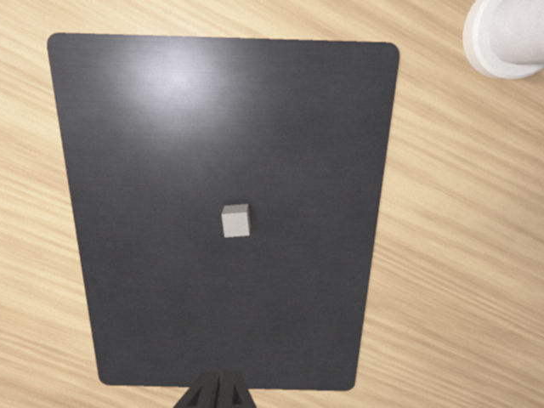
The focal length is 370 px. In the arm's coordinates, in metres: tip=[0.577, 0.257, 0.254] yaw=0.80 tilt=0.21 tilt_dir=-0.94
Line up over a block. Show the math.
Block: at (235, 220)
Spot straight below the gripper: (257, 147)
Gap right in the image ~ -0.024 m
Gap up in the image ~ -0.072 m
Image right, in the arm's axes = (cos(yaw), sin(yaw)) = (cos(0.80), sin(0.80)) = (0.697, 0.717)
Image up, in the arm's axes = (-sin(yaw), cos(yaw)) = (-0.717, 0.697)
Move = gap right * image right + gap up * image up = -0.024 * (0.697, 0.717) + (-0.072) * (-0.717, 0.697) = (0.035, -0.067) m
Target = tip + move = (0.577, 0.257) + (0.035, -0.067) = (0.612, 0.190) m
Length of the move = sqrt(0.035**2 + (-0.067)**2) = 0.076 m
Lined up before moving (within 0.02 m)? 0.076 >= 0.02, so no
